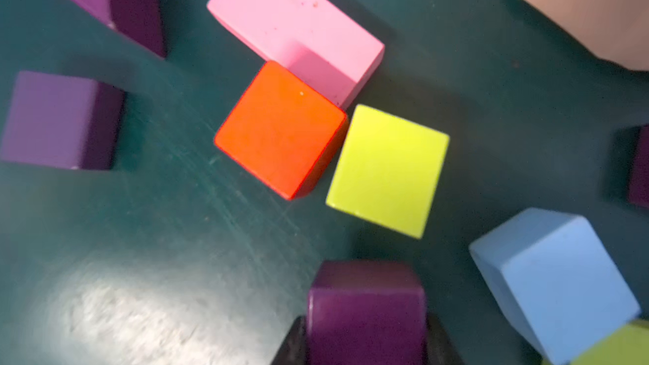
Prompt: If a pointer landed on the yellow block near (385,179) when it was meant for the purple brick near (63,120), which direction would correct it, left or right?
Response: Left

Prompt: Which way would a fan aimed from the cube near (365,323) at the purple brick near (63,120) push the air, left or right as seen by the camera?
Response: Left

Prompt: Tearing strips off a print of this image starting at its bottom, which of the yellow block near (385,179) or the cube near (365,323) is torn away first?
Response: The cube

